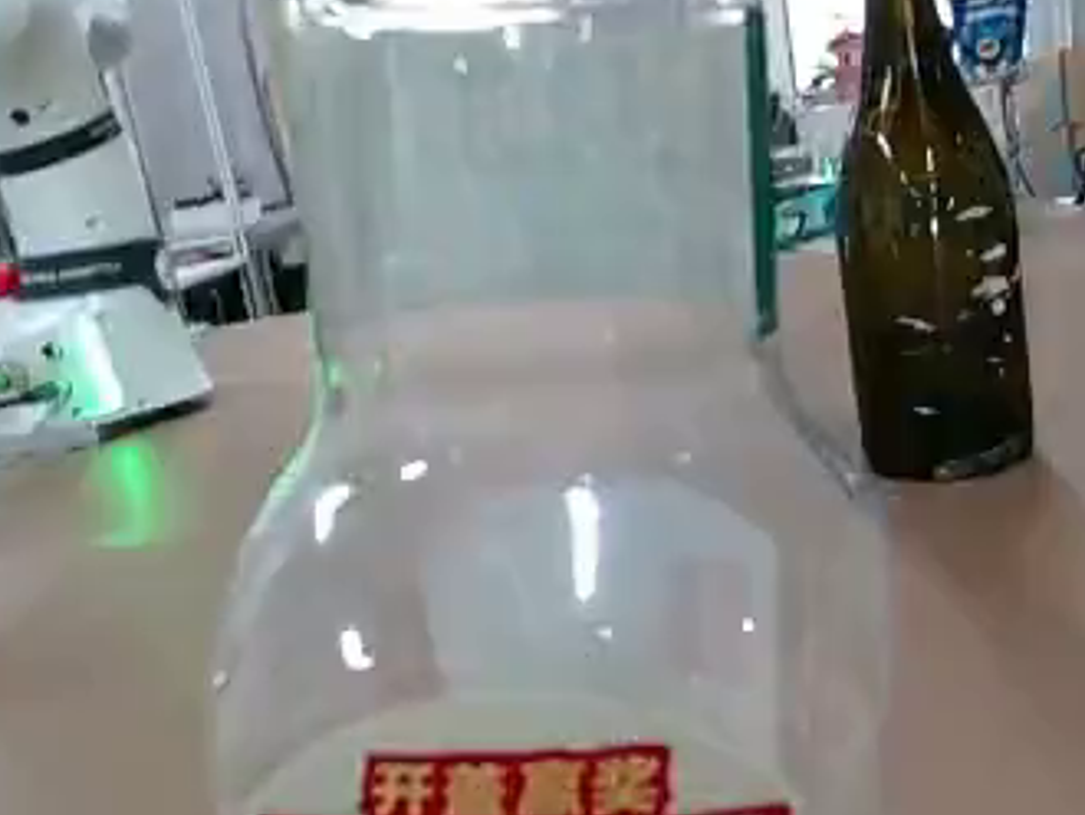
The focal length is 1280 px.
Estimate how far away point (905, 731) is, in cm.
38.1
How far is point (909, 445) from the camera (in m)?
0.610
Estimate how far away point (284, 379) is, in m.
1.192
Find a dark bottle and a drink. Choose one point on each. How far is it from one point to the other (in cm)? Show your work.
Dark bottle: pixel (928, 231), depth ≈ 58.5 cm
Drink: pixel (547, 685), depth ≈ 9.4 cm
Offset in the image plane ≈ 16.8 cm
Depth offset = 58.5 - 9.4 = 49.1 cm
Straight-line distance = √(offset in the image plane² + depth offset²) = √(16.8² + 49.1²) = 51.9 cm
